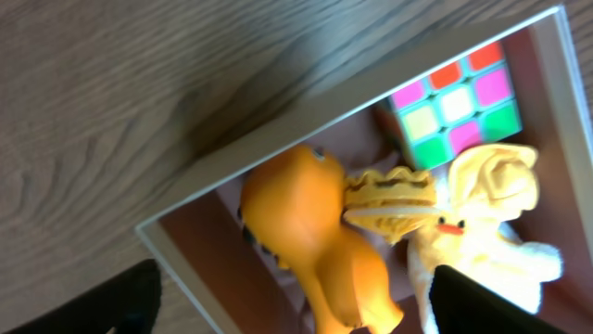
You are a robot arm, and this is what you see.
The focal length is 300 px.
Q1. Along the approach axis only, how far from the fingertips to the toy at (x=293, y=189) (cm)? Leave out the unit.
A1. 7.3

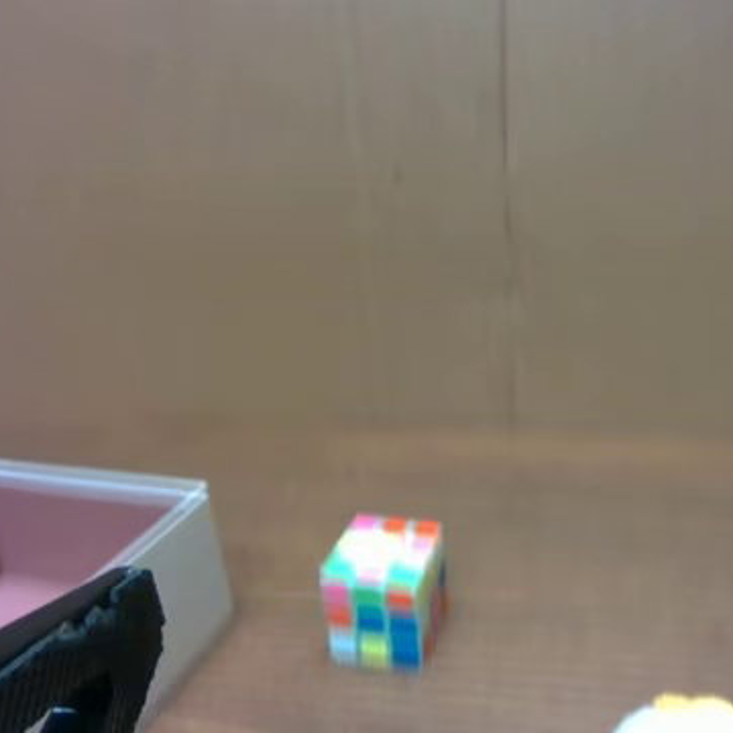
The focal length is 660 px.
Q2. Along the approach axis only, how far from the fingertips to the cube at (x=381, y=569) (cm)? Leave out the unit.
A2. 21.1

